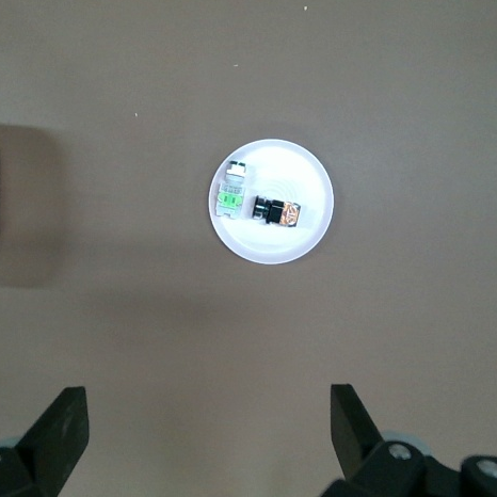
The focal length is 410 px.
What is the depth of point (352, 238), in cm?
62.6
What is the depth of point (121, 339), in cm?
66.7
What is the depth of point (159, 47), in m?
0.614
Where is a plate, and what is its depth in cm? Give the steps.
Position in the image: (284, 172)
Edges: (209, 202), (333, 202)
Size in the image = 333 − 209 = 124 px
Actual size ≈ 18.4 cm
Distance = focal length × actual size ÷ size in the image = 410 × 18.4 ÷ 124 = 60.8 cm
